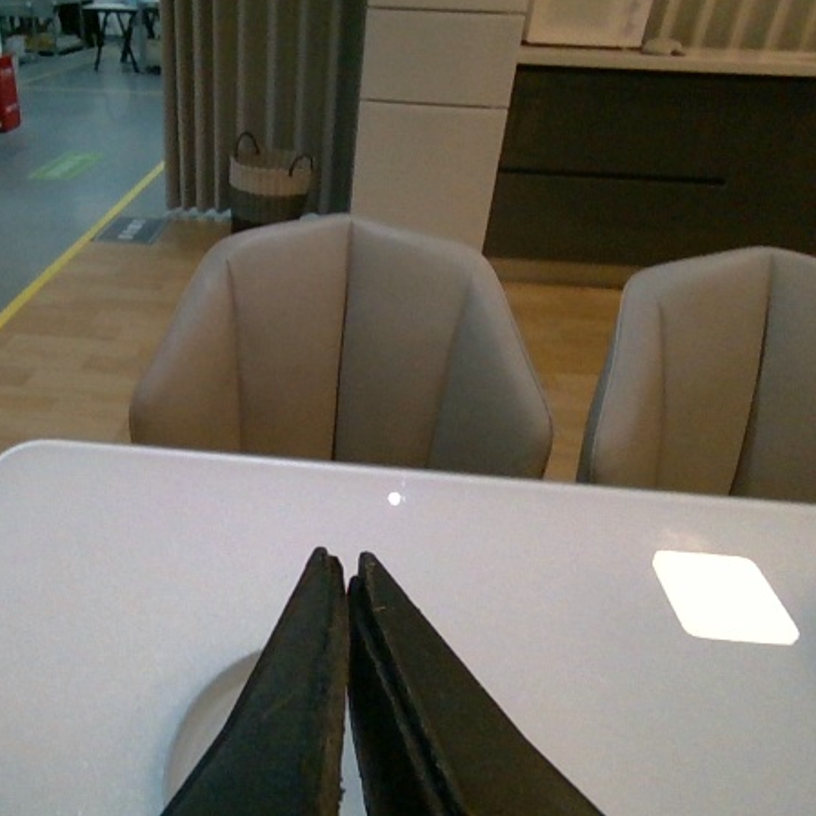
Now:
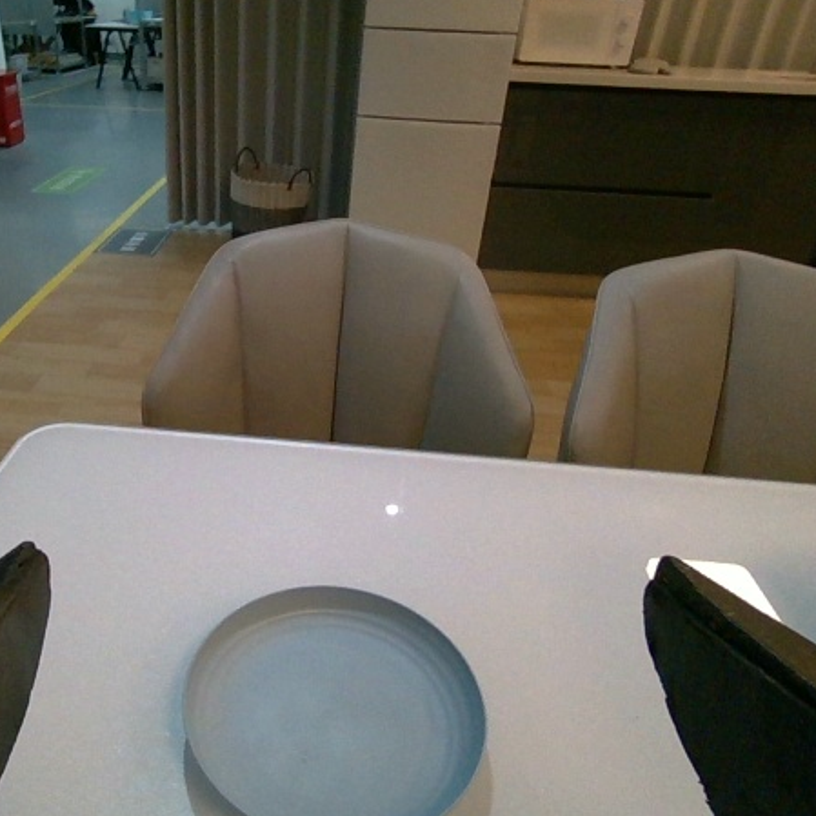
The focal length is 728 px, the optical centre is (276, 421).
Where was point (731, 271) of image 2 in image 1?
[765, 272]
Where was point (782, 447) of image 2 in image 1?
out of view
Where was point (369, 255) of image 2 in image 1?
[374, 254]
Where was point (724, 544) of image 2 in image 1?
[763, 577]
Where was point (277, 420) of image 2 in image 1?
[275, 430]
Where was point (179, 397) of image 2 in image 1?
[169, 408]
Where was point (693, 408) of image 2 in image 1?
[721, 418]
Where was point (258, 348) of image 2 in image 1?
[255, 353]
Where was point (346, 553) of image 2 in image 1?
hidden
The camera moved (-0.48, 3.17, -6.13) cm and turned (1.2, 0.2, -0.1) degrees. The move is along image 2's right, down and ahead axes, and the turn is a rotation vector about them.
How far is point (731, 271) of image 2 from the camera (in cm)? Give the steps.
Same point in image 1: (765, 272)
Lens distortion: small
Corrected for the turn = (765, 272) rotated by (-1.2, -0.2, 0.1) degrees = (760, 289)
Parallax in x = 760 - 731 = 29 px
Pixels from centre = 760 - 276 = 484 px
Depth = (focal length * move right - pixels from centre * move ahead) / parallax = (728 * (-0.48) - 484 * (-6.13)) / 29 = (-349.44 - (-2966.92)) / 29 = 2617.48 / 29 = 90.3 cm
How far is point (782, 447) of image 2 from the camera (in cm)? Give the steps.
Same point in image 1: out of view, so can't triangulate
Depth ≈ 91.9 cm
